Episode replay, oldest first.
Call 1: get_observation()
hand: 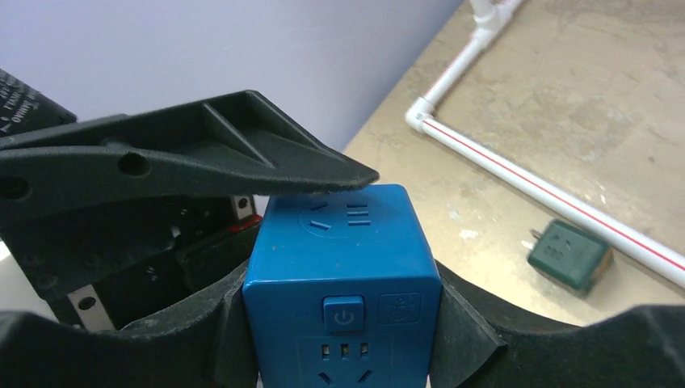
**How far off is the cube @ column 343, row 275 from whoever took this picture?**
96 millimeters

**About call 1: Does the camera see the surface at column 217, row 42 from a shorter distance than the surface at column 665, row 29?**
nope

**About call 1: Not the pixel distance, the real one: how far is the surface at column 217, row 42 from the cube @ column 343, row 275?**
546 millimeters

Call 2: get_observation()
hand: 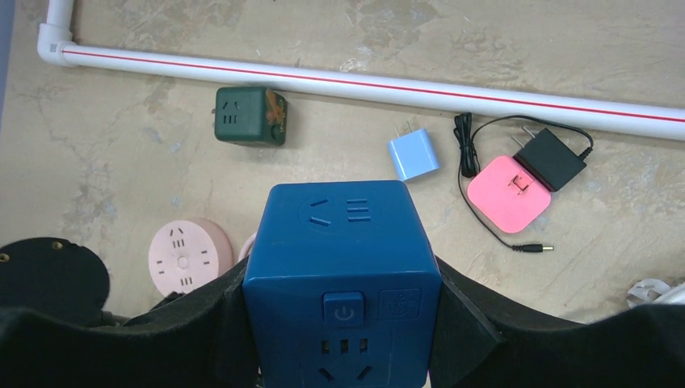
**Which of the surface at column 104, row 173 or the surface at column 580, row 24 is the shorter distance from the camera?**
the surface at column 580, row 24

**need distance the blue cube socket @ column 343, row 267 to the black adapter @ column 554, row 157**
290 millimeters

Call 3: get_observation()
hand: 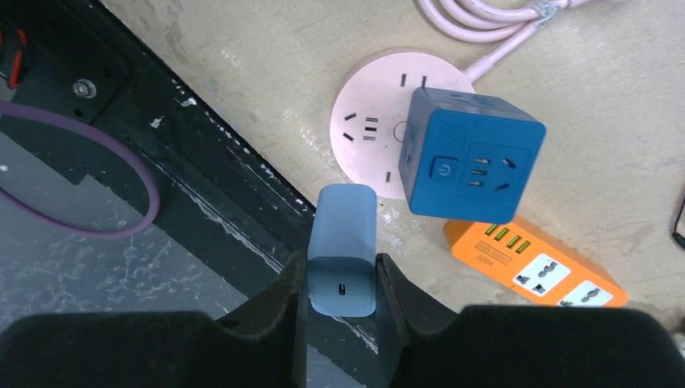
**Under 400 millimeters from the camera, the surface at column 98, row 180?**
yep

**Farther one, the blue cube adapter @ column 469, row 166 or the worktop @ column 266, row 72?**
the worktop

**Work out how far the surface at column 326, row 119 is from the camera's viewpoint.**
260 millimeters

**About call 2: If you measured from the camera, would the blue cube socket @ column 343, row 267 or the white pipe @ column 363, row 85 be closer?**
the blue cube socket

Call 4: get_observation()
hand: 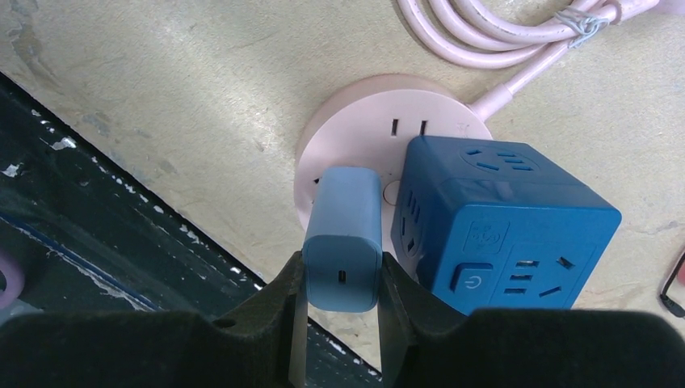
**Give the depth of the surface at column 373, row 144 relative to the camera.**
154 millimeters

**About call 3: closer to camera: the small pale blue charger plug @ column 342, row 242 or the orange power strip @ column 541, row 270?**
the small pale blue charger plug

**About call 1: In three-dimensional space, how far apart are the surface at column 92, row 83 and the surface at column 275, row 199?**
505 millimeters

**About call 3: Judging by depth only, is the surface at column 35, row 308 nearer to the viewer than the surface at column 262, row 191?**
nope

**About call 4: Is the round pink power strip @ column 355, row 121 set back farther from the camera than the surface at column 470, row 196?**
yep

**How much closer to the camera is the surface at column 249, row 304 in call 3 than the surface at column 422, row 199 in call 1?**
462 millimeters

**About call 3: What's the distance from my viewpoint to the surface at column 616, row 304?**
294 millimeters

